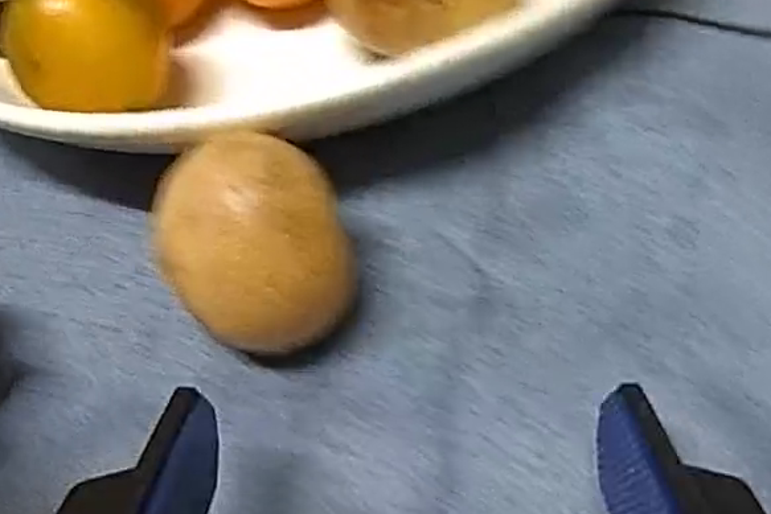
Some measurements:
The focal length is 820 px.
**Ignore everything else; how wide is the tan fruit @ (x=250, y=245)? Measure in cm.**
3.4

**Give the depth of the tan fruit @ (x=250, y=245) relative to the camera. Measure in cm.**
13.7

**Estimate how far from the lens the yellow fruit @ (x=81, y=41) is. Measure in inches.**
6.4

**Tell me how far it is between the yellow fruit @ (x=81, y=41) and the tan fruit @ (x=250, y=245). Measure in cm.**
6.4

